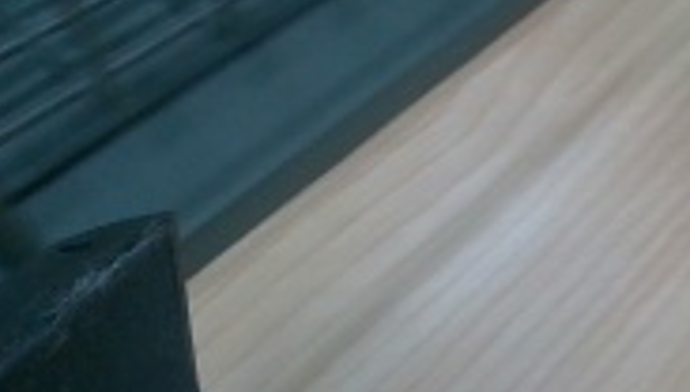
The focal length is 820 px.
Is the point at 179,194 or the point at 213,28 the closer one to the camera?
the point at 179,194

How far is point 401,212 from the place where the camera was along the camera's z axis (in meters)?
0.199

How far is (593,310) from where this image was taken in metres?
0.176

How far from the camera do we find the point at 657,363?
6.56 inches

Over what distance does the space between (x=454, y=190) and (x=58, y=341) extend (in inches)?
5.51

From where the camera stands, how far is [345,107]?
0.203 metres

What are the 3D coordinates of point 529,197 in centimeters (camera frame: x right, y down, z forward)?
(4.5, 0.0, 19.7)

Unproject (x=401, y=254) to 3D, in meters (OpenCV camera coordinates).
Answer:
(0.014, 0.014, 0.192)

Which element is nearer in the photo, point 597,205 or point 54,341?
point 54,341

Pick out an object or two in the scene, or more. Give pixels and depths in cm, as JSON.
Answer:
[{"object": "basket", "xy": [179, 13], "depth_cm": 21.7}]

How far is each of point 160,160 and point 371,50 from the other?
0.191 feet

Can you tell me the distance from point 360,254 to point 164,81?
0.061 metres

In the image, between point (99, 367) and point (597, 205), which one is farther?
point (597, 205)

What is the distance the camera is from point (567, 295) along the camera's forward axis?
0.179 metres

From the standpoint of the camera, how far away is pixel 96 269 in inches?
3.08

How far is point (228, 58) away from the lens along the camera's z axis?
209 mm

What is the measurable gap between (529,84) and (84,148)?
11.1cm

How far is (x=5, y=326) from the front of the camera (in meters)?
0.071
